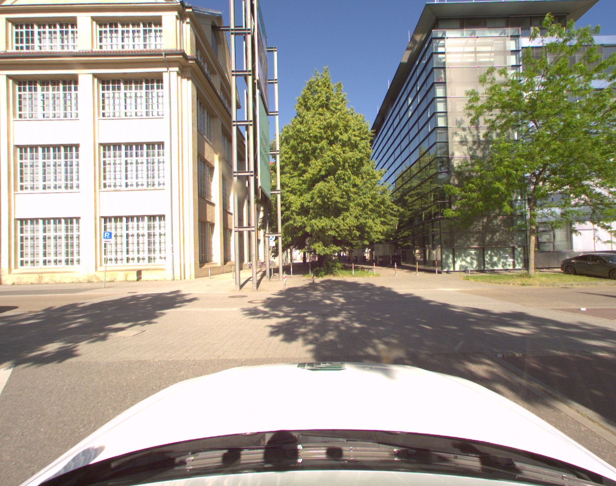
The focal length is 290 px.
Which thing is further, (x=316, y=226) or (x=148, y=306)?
(x=316, y=226)

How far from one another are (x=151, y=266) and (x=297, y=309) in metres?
16.4

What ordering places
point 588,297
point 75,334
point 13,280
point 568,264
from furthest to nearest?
point 13,280, point 568,264, point 588,297, point 75,334

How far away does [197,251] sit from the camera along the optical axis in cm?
2246

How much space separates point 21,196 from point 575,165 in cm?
3549

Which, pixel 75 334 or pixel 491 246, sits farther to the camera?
pixel 491 246

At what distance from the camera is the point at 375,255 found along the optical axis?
125ft

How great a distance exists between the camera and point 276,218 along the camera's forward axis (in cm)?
2294

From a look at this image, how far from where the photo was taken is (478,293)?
11.9 meters

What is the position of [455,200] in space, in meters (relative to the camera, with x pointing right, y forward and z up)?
(10.51, 20.64, 3.02)

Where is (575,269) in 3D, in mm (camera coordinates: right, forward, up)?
(16486, 17521, -1641)

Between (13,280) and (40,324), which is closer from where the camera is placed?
(40,324)

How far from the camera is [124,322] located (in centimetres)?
741

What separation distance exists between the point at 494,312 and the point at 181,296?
1107cm

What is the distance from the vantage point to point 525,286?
46.1ft

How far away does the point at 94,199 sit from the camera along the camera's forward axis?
21.4m

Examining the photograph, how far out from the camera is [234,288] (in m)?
15.4

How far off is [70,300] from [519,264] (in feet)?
85.6

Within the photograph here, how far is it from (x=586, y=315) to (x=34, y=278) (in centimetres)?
2951

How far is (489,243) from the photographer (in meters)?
20.5

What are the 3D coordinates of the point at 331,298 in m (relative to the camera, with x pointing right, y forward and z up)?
(0.90, 10.84, -2.06)

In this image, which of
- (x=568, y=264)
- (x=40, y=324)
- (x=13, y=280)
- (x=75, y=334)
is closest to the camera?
(x=75, y=334)

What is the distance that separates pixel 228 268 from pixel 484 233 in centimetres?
2283
